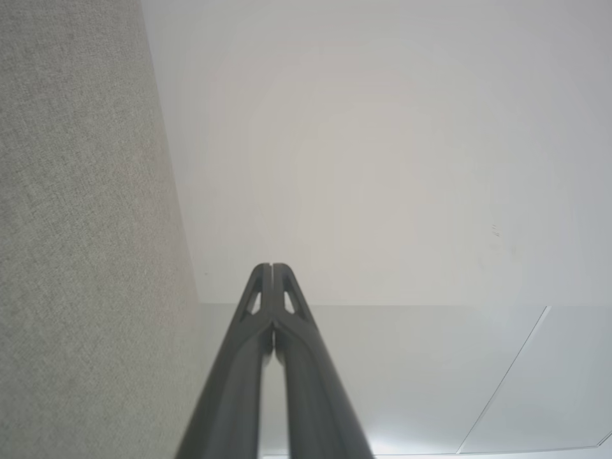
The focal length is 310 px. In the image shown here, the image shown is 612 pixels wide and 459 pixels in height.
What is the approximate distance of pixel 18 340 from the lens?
0.143 metres

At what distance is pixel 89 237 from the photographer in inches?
7.71

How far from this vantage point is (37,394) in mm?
155

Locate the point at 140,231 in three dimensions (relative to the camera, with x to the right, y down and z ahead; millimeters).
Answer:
(-150, 1, 271)

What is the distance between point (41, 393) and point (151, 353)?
5.48 inches

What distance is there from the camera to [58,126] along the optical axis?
0.544 ft

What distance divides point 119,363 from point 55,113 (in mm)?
189

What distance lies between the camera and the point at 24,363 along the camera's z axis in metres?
0.147

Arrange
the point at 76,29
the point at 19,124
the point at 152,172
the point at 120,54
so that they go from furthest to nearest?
1. the point at 152,172
2. the point at 120,54
3. the point at 76,29
4. the point at 19,124

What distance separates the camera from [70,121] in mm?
176

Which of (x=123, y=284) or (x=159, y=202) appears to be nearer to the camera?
(x=123, y=284)

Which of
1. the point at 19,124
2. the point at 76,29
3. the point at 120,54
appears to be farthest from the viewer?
the point at 120,54

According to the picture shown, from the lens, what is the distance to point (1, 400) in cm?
13.4

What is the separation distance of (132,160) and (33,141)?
11.0 cm

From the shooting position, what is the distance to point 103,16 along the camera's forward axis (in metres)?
0.212

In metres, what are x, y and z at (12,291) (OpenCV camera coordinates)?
(-0.144, 0.031, 0.138)

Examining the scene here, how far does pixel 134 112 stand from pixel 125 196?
0.081 meters

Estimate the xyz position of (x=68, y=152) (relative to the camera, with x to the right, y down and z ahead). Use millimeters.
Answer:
(-144, -47, 174)

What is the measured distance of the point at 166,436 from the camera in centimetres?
34.3

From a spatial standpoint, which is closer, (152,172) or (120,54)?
(120,54)

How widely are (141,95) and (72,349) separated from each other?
0.738 ft

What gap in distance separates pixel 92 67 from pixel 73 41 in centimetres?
2.2

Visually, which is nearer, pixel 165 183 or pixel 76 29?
pixel 76 29
